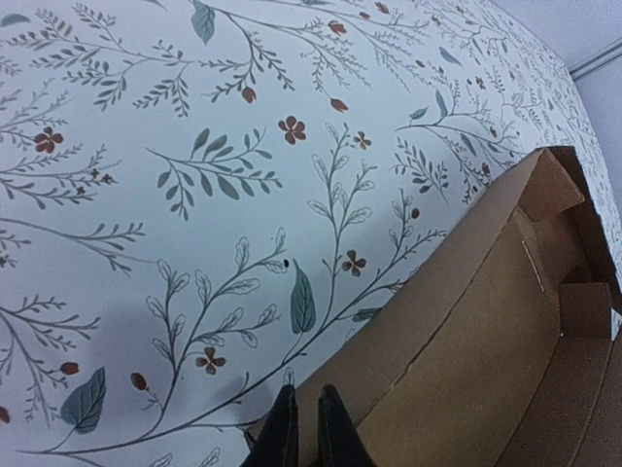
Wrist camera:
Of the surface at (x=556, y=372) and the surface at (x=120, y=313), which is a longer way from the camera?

the surface at (x=556, y=372)

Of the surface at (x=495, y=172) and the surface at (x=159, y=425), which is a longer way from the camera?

the surface at (x=495, y=172)

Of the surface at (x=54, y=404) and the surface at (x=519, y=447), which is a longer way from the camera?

the surface at (x=519, y=447)

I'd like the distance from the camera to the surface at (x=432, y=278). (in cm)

16.3 centimeters

